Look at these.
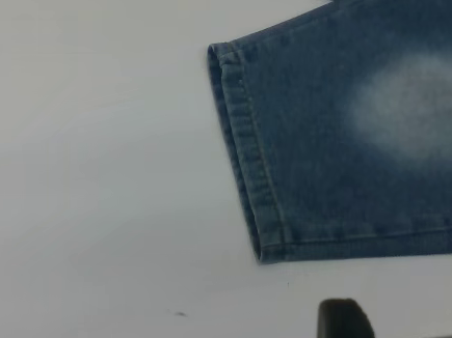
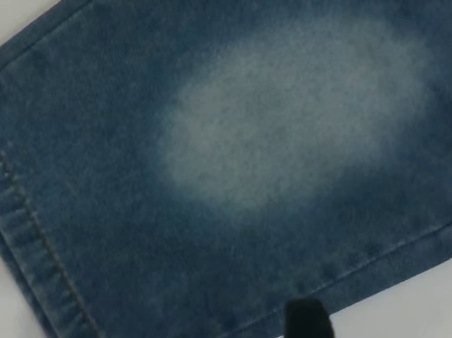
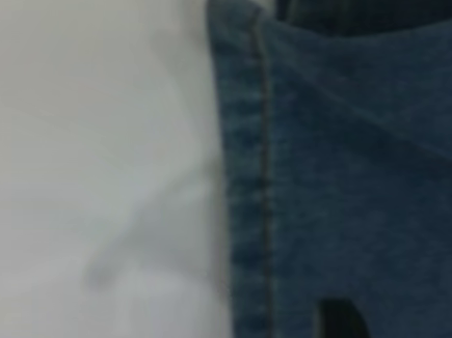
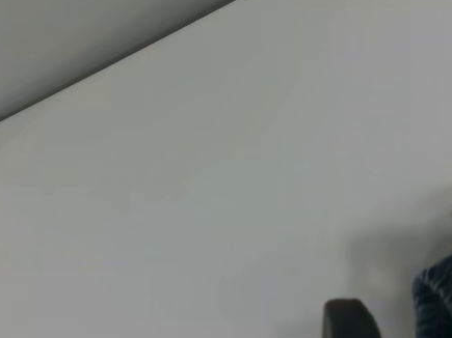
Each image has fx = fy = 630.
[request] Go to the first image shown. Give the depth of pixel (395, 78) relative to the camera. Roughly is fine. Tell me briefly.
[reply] Close to 454 mm.
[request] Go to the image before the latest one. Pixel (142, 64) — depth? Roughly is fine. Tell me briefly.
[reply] Depth: 305 mm.
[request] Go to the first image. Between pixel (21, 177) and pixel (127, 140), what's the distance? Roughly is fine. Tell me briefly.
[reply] My estimate is 77 mm.
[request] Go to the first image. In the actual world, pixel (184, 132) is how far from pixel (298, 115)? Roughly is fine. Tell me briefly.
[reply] approx 81 mm
